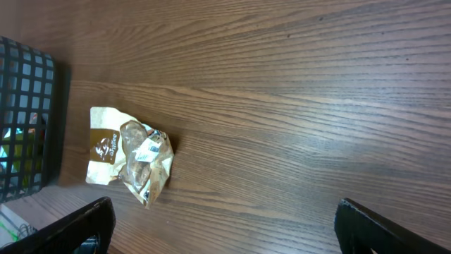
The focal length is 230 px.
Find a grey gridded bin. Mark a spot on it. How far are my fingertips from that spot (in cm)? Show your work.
Where the fingertips would meet: pixel (222, 209), depth ~ 9.5 cm
Grey gridded bin: pixel (35, 77), depth ~ 51.9 cm
Ahead = object depth - fingertip depth = 51.9 - 9.5 = 42.4 cm
Right of the fingertips ~ -43.1 cm
Down from the fingertips ~ -14.5 cm
Distance = sqrt(ahead**2 + right**2 + down**2) = sqrt(42.4**2 + (-43.1)**2 + (-14.5)**2) = 62.2 cm
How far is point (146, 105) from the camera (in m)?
0.456
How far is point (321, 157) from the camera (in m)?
0.297
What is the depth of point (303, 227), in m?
0.303
